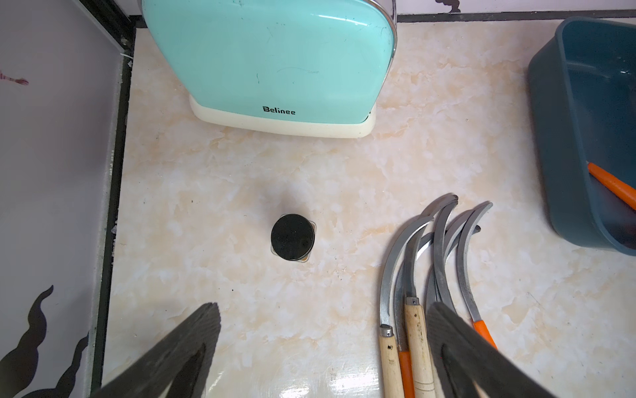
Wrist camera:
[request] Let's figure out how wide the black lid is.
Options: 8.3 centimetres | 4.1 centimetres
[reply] 4.1 centimetres
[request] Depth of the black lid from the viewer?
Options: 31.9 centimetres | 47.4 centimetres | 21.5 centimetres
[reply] 21.5 centimetres
